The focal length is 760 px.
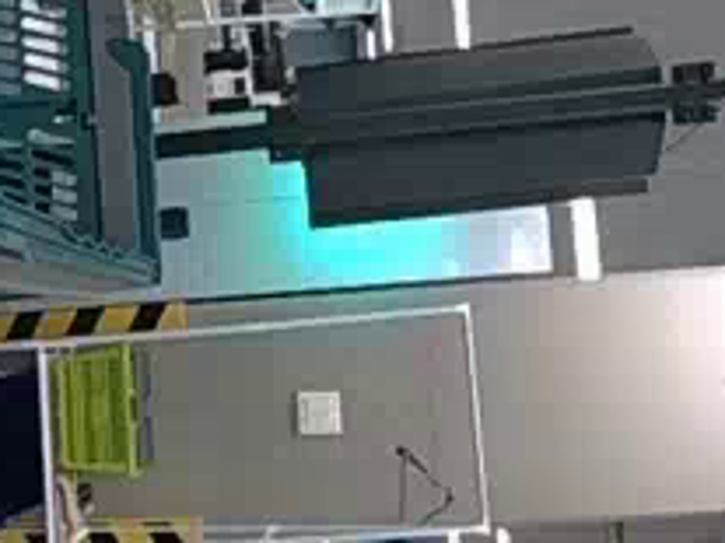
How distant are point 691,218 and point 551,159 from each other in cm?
177.9

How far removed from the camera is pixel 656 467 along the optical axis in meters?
2.230

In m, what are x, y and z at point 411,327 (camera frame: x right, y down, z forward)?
(0.133, 0.164, 2.249)

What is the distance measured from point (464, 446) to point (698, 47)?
1875 mm

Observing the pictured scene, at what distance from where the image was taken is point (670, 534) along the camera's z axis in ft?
10.559

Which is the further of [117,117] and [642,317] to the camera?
[642,317]

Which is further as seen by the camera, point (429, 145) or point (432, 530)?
point (432, 530)

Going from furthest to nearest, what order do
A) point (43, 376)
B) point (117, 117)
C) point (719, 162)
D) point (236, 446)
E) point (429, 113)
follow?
1. point (719, 162)
2. point (236, 446)
3. point (43, 376)
4. point (429, 113)
5. point (117, 117)

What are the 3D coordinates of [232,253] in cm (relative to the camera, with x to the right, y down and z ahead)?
(-39.0, -5.2, 224.6)

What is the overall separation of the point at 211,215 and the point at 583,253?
7.613 ft

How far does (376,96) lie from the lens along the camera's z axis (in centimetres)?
154.6

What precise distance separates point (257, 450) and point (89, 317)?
642mm

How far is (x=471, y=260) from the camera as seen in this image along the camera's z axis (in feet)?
7.510

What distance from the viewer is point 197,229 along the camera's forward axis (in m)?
2.248

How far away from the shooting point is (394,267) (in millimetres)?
2277

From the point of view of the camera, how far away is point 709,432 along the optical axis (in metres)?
2.250

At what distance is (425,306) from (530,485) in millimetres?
583

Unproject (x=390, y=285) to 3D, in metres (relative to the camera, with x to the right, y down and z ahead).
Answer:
(0.073, 0.043, 2.276)

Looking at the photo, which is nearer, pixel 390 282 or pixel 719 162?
pixel 390 282

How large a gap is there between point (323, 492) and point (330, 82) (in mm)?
1183

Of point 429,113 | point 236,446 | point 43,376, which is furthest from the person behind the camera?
point 236,446

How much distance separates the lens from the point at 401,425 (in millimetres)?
2213

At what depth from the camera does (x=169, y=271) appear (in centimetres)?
223.0
